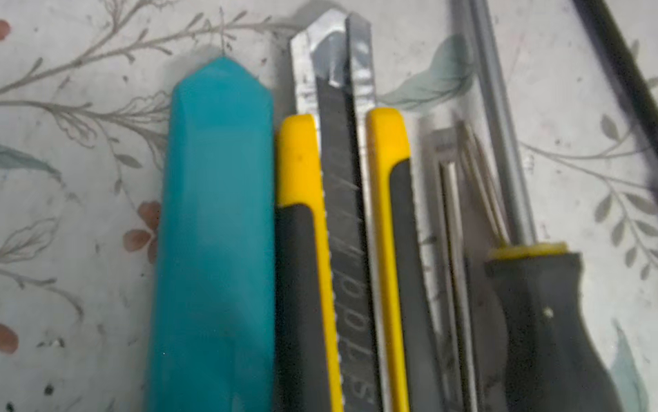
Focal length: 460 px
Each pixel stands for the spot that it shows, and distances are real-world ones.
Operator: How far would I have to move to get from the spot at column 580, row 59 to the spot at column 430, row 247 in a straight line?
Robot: about 60 mm
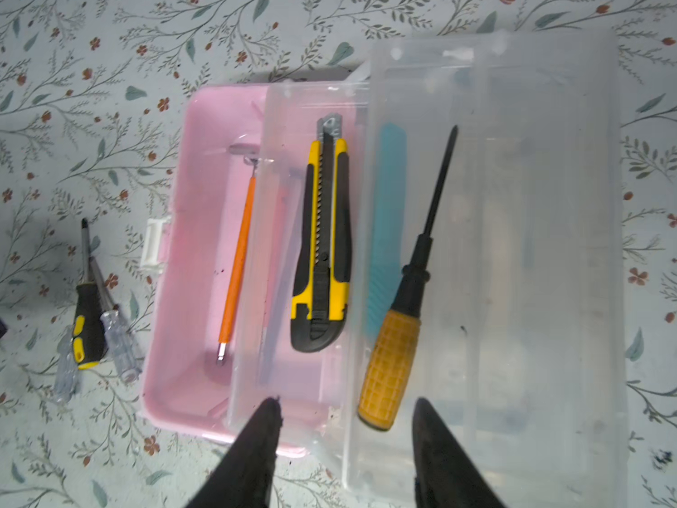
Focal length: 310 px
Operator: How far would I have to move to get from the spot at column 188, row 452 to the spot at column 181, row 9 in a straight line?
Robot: about 475 mm
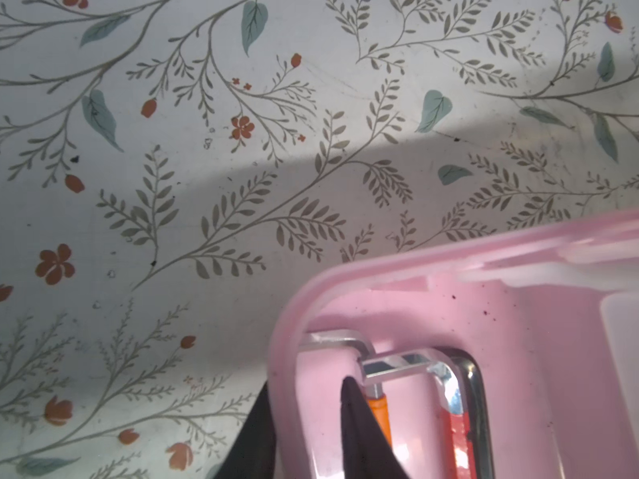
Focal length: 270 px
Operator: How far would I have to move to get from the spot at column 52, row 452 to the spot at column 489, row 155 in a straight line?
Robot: about 269 mm
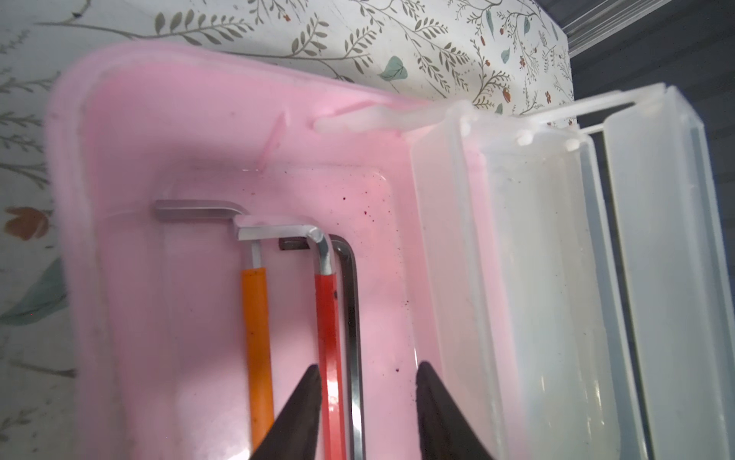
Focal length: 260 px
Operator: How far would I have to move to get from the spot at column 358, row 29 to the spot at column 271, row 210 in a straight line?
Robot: about 147 mm
